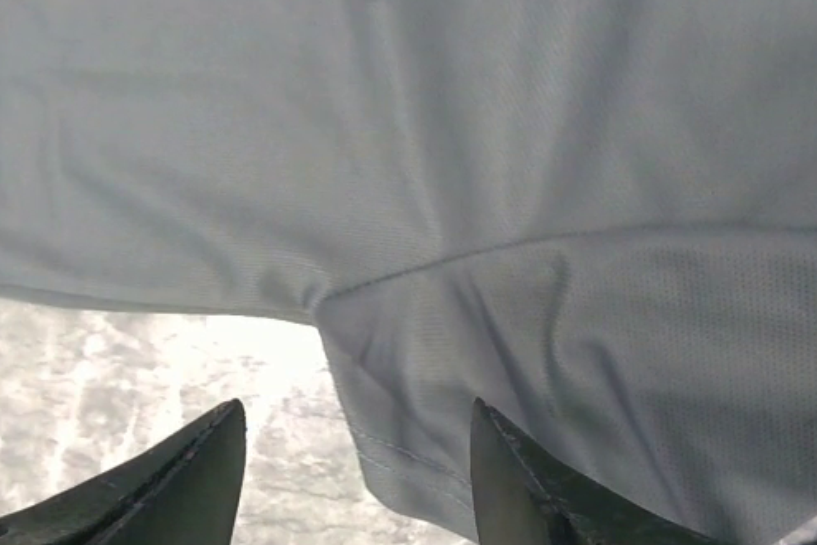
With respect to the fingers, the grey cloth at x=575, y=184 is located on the right.
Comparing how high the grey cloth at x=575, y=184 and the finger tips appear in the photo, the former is higher.
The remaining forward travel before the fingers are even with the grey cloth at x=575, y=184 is 0.068 metres.
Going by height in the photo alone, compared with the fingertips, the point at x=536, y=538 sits lower.
